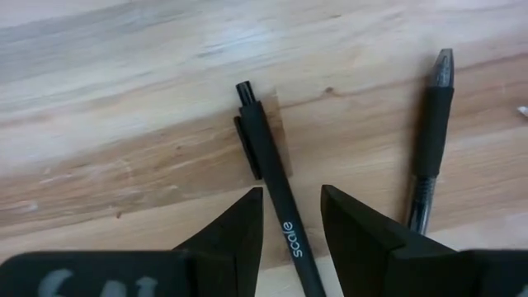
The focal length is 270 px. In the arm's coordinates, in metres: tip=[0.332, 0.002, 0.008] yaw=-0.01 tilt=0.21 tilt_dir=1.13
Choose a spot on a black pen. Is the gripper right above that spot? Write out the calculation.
Black pen: at (268, 157)
Spot straight below the gripper: (287, 189)
Offset right in the image ≈ -0.008 m
Offset up in the image ≈ 0.015 m
Image right, in the arm's axes = (cos(yaw), sin(yaw)) = (cos(-0.01), sin(-0.01)) = (1.000, -0.010)
Image up, in the arm's axes = (-sin(yaw), cos(yaw)) = (0.010, 1.000)
Move = offset right × image right + offset up × image up = -0.008 × (1.000, -0.010) + 0.015 × (0.010, 1.000) = (-0.008, 0.015) m
Target = tip + move = (0.332, 0.002) + (-0.008, 0.015) = (0.324, 0.017) m
Length of the move = √((-0.008)² + 0.015²) = 0.017 m
Lined up (within 0.02 m)? 0.017 < 0.02, so yes
